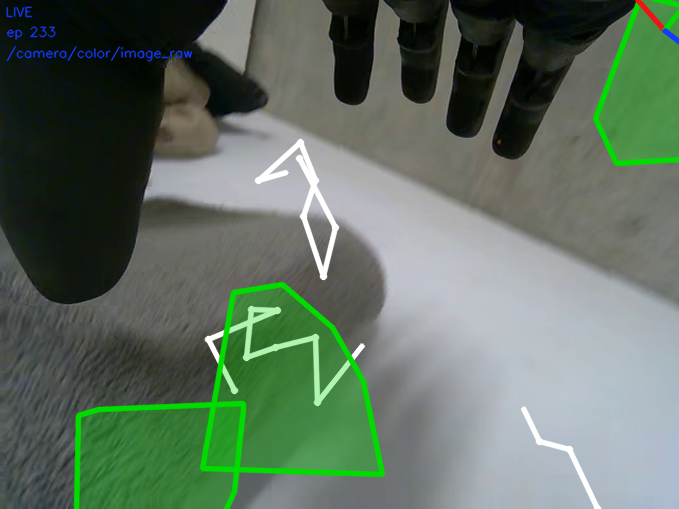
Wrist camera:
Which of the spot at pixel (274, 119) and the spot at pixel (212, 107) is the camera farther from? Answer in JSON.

{"estimate": "spot at pixel (274, 119)"}

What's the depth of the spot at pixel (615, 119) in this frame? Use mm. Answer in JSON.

{"estimate_mm": 533}

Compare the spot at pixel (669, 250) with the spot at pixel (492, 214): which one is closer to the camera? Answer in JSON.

{"estimate": "spot at pixel (669, 250)"}

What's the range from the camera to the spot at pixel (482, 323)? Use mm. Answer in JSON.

{"estimate_mm": 342}

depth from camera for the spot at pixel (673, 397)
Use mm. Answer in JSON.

{"estimate_mm": 324}

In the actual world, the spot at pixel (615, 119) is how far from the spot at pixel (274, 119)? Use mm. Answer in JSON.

{"estimate_mm": 613}

